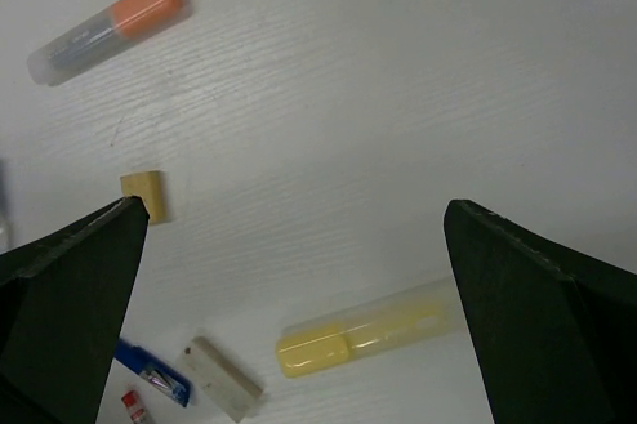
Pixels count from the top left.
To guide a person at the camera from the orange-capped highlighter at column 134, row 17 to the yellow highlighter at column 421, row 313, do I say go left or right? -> Right.
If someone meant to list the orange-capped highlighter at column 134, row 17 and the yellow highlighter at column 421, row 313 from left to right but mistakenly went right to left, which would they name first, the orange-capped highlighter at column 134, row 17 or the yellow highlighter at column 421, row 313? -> The yellow highlighter.
